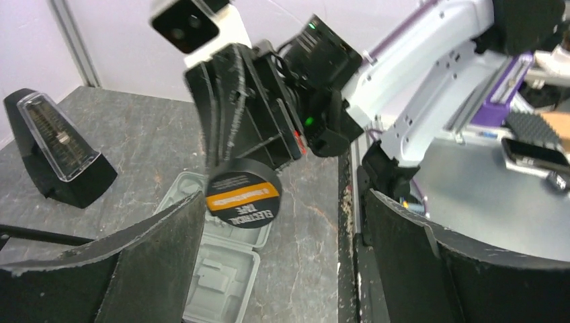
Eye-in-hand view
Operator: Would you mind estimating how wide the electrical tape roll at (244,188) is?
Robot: My estimate is 4.1 cm.
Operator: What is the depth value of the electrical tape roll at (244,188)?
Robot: Maybe 16.0 cm.
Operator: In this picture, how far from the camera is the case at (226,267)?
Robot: The camera is 45.7 cm from the case at (226,267).
